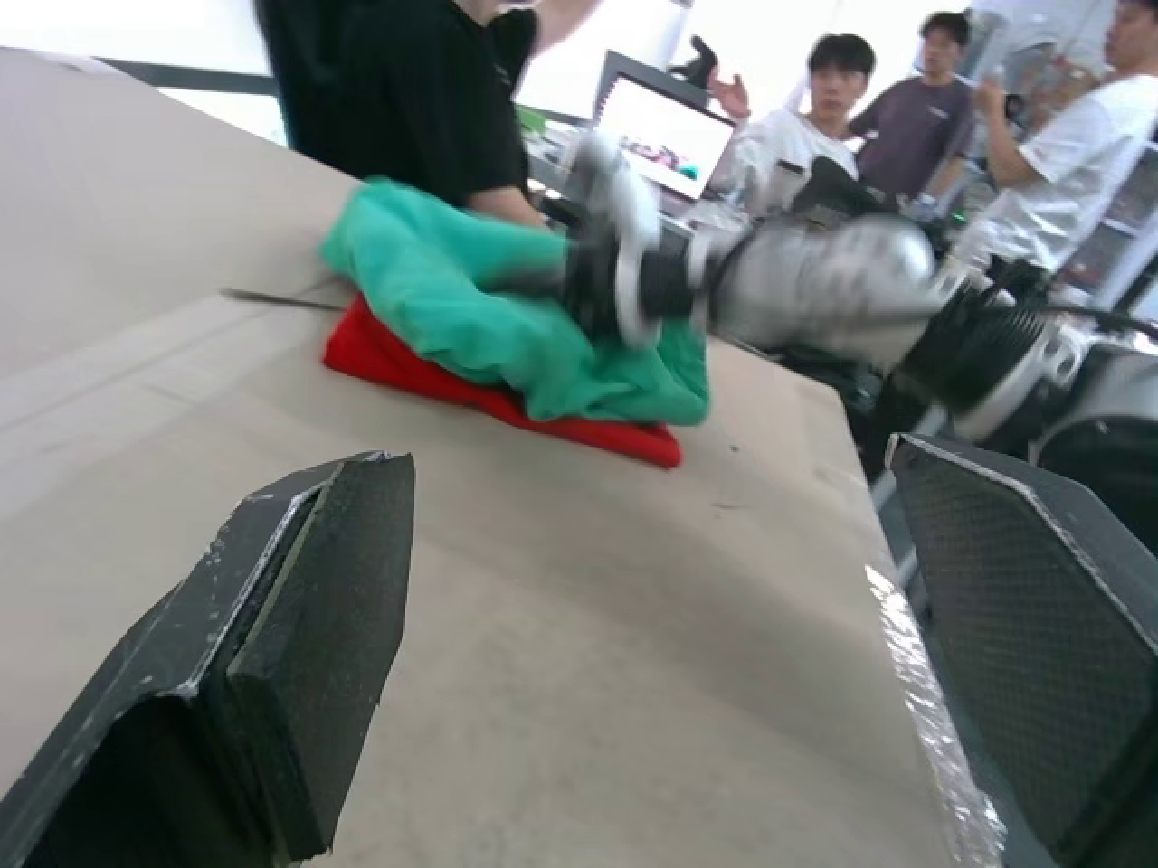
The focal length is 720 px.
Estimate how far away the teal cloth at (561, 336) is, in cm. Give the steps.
True size: about 24.1 cm
Edges: (343, 216), (705, 415)
Size in the image = sqrt((705 - 343)^2 + (415 - 216)^2) = 413 px
Depth = focal length * true size / size in the image = 720 * 24.1 / 413 = 42.0 cm
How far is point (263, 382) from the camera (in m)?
0.34
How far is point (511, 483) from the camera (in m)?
0.34
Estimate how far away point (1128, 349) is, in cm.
29.2
